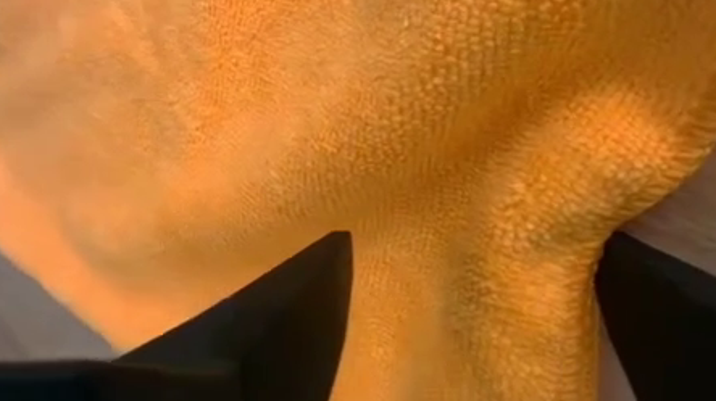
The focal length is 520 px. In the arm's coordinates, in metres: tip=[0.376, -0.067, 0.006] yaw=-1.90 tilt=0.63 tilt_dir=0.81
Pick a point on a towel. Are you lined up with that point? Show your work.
Towel: pixel (423, 58)
Where the gripper would land if it went straight down: (494, 245)
Offset right in the image ≈ -0.015 m
Offset up in the image ≈ 0.040 m
Image right, in the arm's axes = (cos(yaw), sin(yaw)) = (cos(-1.90), sin(-1.90)) = (-0.323, -0.946)
Image up, in the arm's axes = (-sin(yaw), cos(yaw)) = (0.946, -0.323)
Move = offset right · image right + offset up · image up = -0.015 · (-0.323, -0.946) + 0.040 · (0.946, -0.323) = (0.043, 0.001) m
New position = tip + move = (0.376, -0.067) + (0.043, 0.001) = (0.419, -0.066) m
Length of the move = √(0.043² + 0.001²) = 0.043 m
Lined up (within 0.02 m)? 0.043 ≥ 0.02, so no
